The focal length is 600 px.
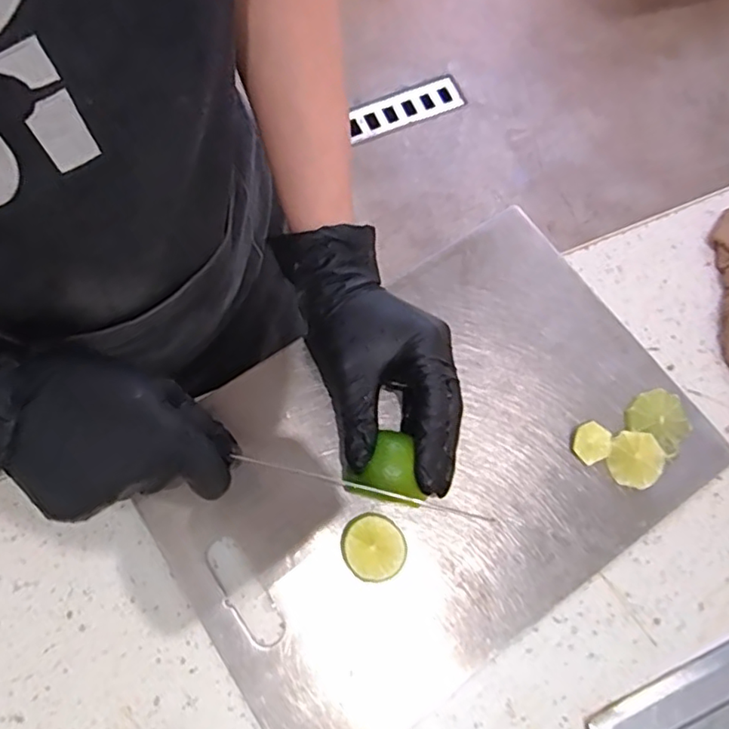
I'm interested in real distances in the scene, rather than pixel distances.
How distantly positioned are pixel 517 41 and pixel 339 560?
1522 millimetres

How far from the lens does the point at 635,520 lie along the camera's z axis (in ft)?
1.237

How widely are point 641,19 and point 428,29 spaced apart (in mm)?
534

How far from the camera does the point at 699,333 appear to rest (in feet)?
1.364

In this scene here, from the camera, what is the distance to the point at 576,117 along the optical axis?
1.423 m

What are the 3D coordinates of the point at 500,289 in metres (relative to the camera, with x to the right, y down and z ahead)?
(0.096, -0.053, 0.425)

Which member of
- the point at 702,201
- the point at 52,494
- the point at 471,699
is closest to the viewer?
the point at 52,494

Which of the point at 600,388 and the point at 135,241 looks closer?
the point at 135,241

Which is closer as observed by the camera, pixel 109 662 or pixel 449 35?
pixel 109 662

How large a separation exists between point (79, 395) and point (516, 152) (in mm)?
1298

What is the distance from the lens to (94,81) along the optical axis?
209 millimetres

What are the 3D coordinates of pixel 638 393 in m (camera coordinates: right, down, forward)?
(0.179, 0.019, 0.393)

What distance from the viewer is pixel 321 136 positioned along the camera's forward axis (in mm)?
338

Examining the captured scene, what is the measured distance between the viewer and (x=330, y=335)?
354 millimetres

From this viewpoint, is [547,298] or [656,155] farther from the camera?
[656,155]

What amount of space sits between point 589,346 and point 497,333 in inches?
2.47

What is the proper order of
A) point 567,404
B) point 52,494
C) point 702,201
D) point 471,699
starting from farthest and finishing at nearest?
point 702,201 → point 567,404 → point 471,699 → point 52,494

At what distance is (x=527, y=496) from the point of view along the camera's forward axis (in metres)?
0.377

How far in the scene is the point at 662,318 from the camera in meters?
0.423

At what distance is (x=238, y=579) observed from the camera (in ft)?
1.183

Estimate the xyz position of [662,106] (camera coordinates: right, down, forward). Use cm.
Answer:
(70.5, -60.9, 142.2)

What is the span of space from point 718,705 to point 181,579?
0.321 metres

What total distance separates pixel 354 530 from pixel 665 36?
161.8 centimetres
